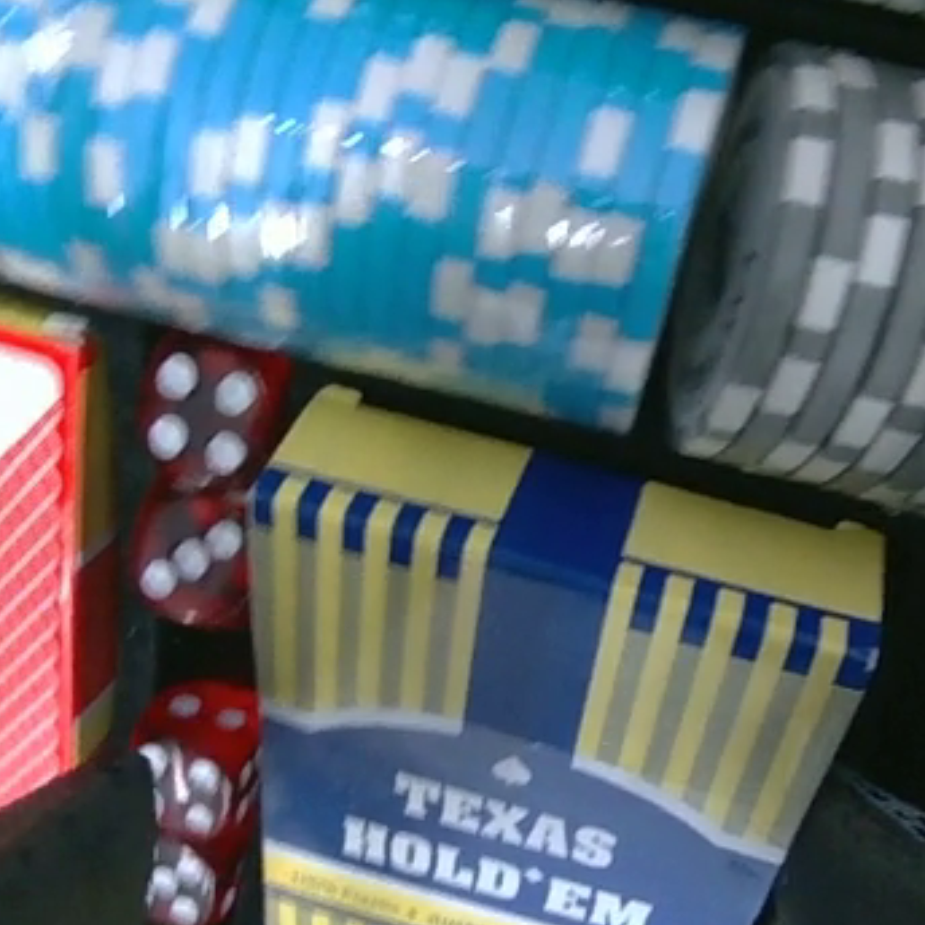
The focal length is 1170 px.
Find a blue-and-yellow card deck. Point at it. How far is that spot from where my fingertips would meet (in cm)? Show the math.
Where the fingertips would meet: at (458, 795), depth ≈ 14.8 cm
Blue-and-yellow card deck: at (566, 646), depth ≈ 12.3 cm
Forward = object depth − fingertip depth = 12.3 − 14.8 = -2.5 cm
Right of the fingertips ≈ 1.2 cm
Down from the fingertips ≈ -2.0 cm
Total distance = √(forward² + right² + down²) = √((-2.5)² + 1.2² + (-2.0)²) = 3.4 cm
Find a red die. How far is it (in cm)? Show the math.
Pixel: (186, 547)
Edge pixels: (189, 496), (189, 625)
Size in pixels = 625 − 496 = 129 px
Actual size ≈ 1.7 cm
Depth = focal length × actual size / size in pixels = 1170 × 1.7 / 129 = 15.4 cm
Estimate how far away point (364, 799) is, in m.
0.147
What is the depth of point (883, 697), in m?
0.133
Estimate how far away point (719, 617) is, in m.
0.117
